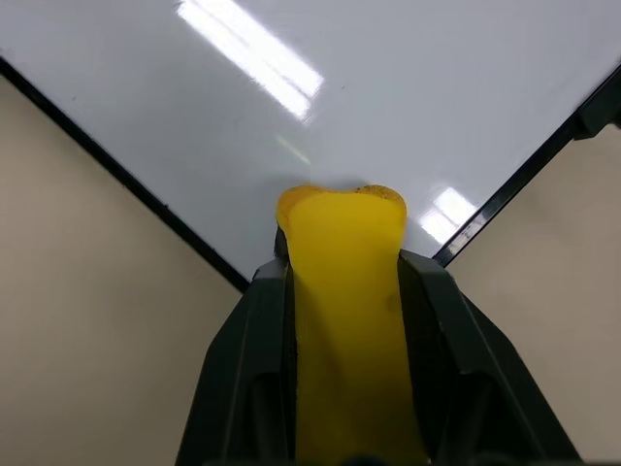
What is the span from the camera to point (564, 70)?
0.387 feet

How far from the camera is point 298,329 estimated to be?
0.284 ft

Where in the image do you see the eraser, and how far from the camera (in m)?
(348, 321), 0.087 m

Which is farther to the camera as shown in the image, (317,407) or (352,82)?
(352,82)

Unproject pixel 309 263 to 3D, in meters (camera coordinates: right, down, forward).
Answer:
(0.001, 0.007, 0.091)

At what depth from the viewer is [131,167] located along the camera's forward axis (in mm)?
118

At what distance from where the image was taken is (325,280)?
3.54 inches

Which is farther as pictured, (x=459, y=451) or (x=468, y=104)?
(x=468, y=104)

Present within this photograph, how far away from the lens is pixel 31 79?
115 millimetres

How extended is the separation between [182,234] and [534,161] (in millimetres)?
114

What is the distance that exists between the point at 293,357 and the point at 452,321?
0.031 m

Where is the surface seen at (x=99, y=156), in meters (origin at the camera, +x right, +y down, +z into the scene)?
(-0.064, -0.024, 0.118)

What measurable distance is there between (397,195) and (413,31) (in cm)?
5.9

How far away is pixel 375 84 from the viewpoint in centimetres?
12.3

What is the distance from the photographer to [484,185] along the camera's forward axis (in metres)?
0.122

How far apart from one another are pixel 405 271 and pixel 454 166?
5.2 cm

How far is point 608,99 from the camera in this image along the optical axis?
0.118m
